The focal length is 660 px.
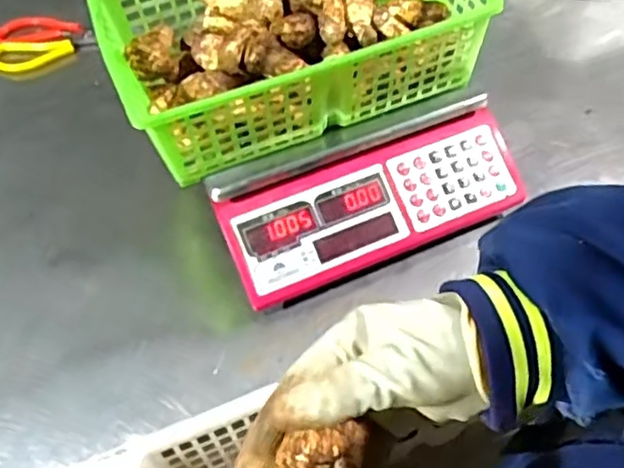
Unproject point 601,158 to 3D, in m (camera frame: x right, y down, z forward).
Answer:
(0.328, -0.085, 0.722)

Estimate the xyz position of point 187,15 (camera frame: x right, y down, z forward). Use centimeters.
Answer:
(-12.9, -22.7, 67.7)

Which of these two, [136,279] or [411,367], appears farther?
[136,279]

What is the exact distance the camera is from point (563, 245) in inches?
12.35

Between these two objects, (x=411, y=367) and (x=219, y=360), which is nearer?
(x=411, y=367)

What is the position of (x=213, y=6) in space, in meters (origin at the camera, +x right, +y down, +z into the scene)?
(-0.096, -0.223, 0.636)

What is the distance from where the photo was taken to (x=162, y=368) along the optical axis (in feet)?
2.029

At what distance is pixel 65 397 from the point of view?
606mm

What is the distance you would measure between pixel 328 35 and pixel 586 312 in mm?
386

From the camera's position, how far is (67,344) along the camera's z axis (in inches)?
24.90

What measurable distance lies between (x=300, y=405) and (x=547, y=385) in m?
0.123

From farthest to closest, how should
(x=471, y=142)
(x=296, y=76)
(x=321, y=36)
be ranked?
(x=471, y=142), (x=321, y=36), (x=296, y=76)

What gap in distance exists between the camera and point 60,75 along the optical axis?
860 millimetres

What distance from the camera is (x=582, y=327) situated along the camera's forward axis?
0.959 feet

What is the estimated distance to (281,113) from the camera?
574mm

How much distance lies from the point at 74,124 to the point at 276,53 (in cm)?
34.7

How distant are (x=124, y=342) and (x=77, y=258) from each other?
0.106 meters

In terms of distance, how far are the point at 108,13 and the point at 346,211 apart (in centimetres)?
29.8

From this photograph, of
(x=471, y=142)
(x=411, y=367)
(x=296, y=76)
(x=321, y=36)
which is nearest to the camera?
(x=411, y=367)

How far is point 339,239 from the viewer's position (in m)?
0.628

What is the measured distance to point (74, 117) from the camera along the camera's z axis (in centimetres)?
82.1

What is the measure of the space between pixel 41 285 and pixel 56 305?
0.094ft

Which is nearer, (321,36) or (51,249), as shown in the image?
(321,36)
